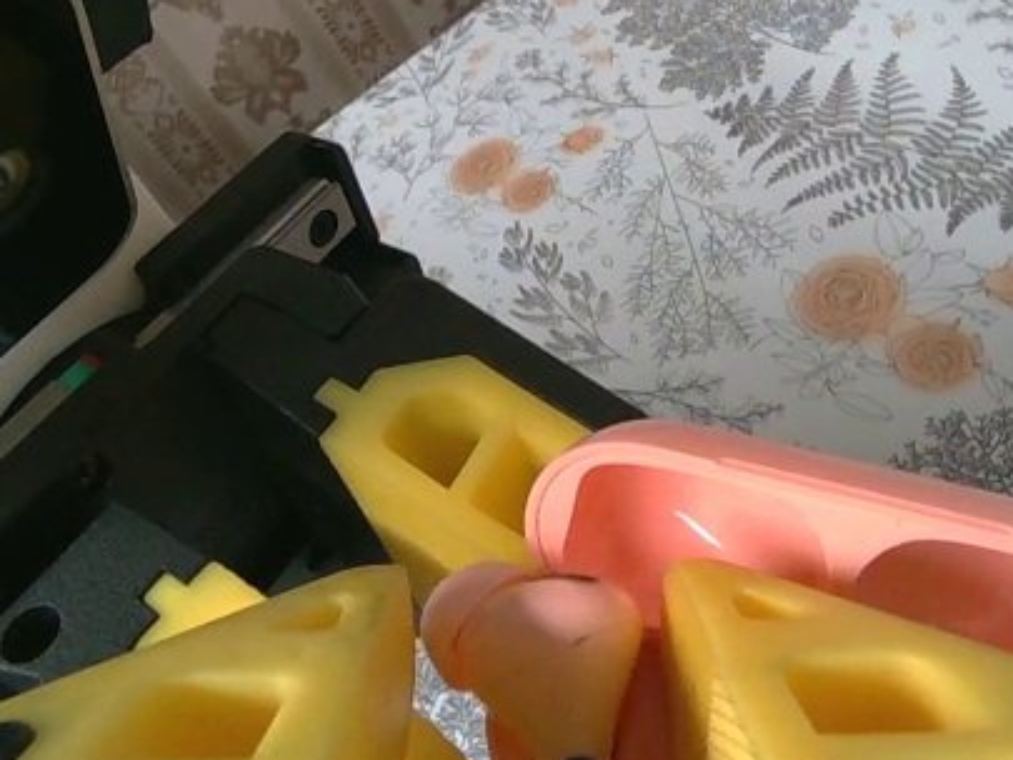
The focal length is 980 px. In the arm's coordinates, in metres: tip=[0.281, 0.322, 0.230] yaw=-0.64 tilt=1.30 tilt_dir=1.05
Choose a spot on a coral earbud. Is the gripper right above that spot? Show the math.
Coral earbud: pixel (561, 638)
Going straight down, the gripper lands at: (540, 608)
Gap right in the picture ≈ 0.003 m
Gap up in the picture ≈ -0.005 m
Picture right, in the arm's axes = (cos(yaw), sin(yaw)) = (cos(-0.64), sin(-0.64)) = (0.802, -0.597)
Picture up, in the arm's axes = (-sin(yaw), cos(yaw)) = (0.597, 0.802)
Move = gap right × picture right + gap up × picture up = 0.003 × (0.802, -0.597) + (-0.005) × (0.597, 0.802) = (-0.001, -0.006) m
Target = tip + move = (0.281, 0.322) + (-0.001, -0.006) = (0.280, 0.316) m
Distance to move = √((-0.001)² + (-0.006)²) = 0.006 m
Lined up (within 0.02 m)? 0.006 < 0.02, so yes
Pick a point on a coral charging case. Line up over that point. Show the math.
Coral charging case: pixel (896, 551)
Going straight down, the gripper lands at: (540, 608)
Gap right in the picture ≈ 0.033 m
Gap up in the picture ≈ -0.001 m
Picture right, in the arm's axes = (cos(yaw), sin(yaw)) = (cos(-0.64), sin(-0.64)) = (0.802, -0.597)
Picture up, in the arm's axes = (-sin(yaw), cos(yaw)) = (0.597, 0.802)
Move = gap right × picture right + gap up × picture up = 0.033 × (0.802, -0.597) + (-0.001) × (0.597, 0.802) = (0.026, -0.021) m
Target = tip + move = (0.281, 0.322) + (0.026, -0.021) = (0.307, 0.301) m
Distance to move = √(0.026² + (-0.021)²) = 0.033 m
Lined up already (within 0.02 m)? 0.033 ≥ 0.02, so no
